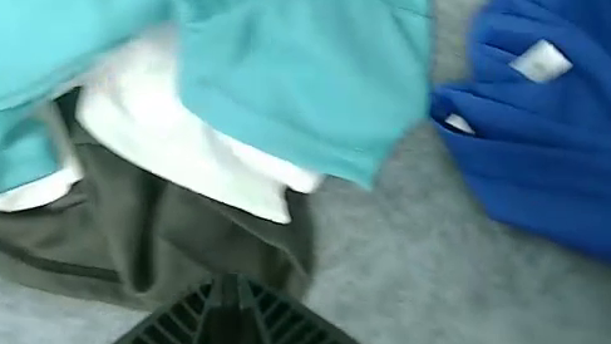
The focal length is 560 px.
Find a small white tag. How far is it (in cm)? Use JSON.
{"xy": [543, 62], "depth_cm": 26.1}
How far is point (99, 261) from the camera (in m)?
0.296
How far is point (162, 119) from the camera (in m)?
0.250
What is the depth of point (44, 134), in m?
0.252
